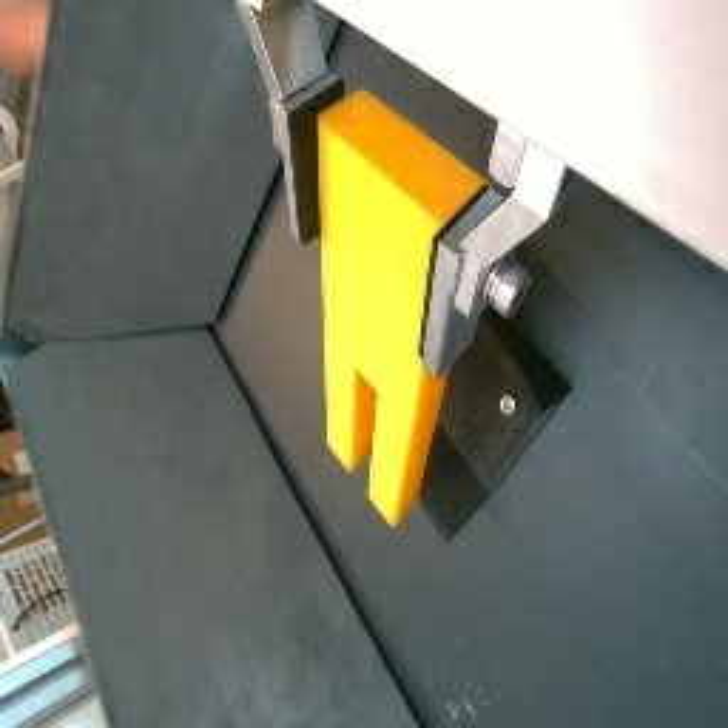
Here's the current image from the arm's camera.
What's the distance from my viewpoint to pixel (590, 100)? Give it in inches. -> 2.7 inches
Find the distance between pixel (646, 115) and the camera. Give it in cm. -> 6.3 centimeters
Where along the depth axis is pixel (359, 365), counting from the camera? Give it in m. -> 0.182 meters
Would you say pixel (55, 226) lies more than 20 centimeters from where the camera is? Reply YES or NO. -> YES
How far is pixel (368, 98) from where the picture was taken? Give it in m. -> 0.138 meters
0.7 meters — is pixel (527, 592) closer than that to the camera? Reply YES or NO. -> YES
